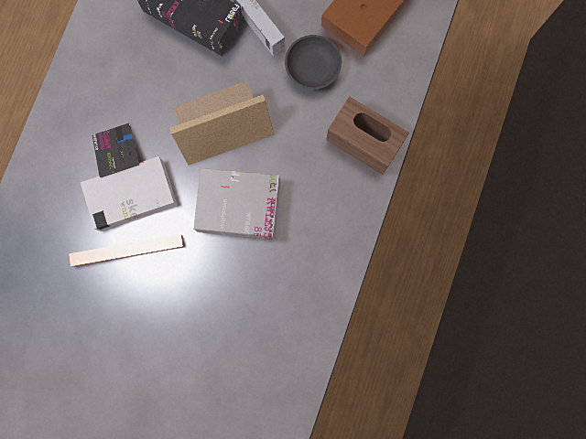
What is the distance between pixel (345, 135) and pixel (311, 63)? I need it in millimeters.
143

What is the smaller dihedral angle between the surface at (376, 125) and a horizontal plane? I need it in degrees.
89

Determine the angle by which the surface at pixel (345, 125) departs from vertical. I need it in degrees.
90

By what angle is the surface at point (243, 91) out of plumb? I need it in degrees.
90

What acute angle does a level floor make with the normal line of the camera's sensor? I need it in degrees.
82

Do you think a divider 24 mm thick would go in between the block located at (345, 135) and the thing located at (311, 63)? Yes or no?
yes

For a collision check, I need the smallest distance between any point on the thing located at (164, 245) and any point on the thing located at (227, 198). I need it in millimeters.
21

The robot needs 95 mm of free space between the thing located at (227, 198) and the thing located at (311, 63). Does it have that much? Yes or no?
yes

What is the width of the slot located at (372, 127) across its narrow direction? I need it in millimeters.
23

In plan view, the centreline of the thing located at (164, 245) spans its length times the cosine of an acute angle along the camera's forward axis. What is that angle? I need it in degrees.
84

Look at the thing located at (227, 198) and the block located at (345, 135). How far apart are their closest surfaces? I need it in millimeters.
90

